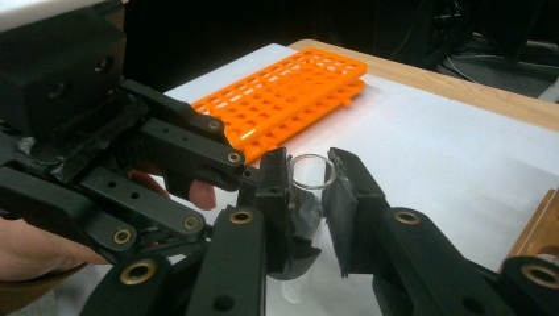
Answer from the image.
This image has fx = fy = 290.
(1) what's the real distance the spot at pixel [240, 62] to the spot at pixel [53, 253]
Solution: 52.6 centimetres
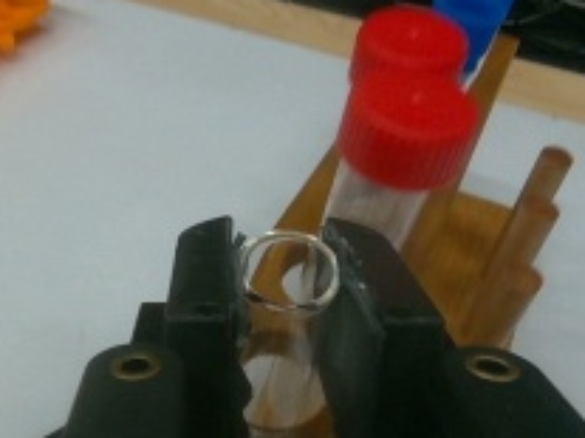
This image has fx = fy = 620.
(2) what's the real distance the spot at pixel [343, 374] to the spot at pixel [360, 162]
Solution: 3.4 centimetres
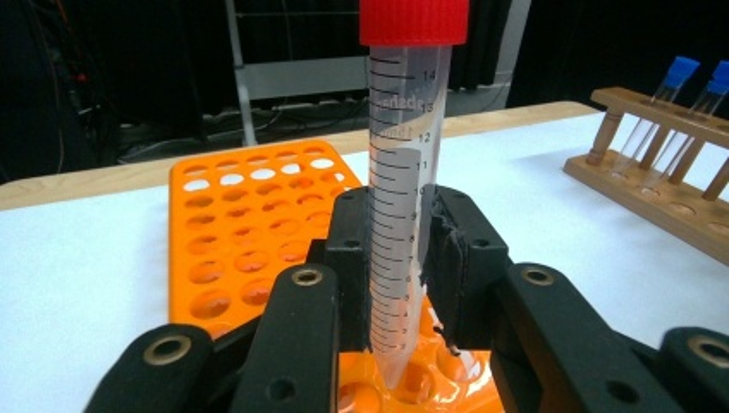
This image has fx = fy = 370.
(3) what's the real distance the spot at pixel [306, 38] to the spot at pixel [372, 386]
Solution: 193.9 centimetres
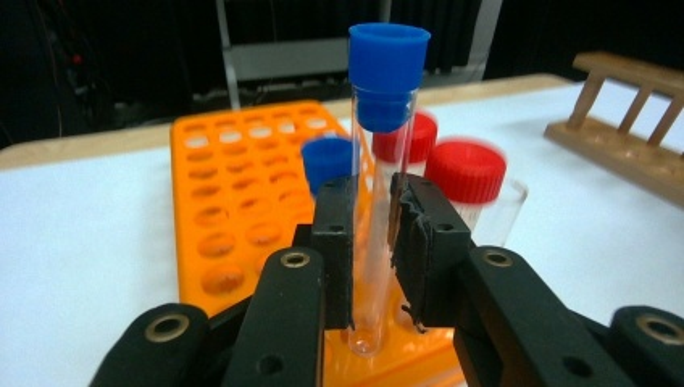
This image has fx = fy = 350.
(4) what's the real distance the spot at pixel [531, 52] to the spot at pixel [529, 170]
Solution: 117.9 centimetres
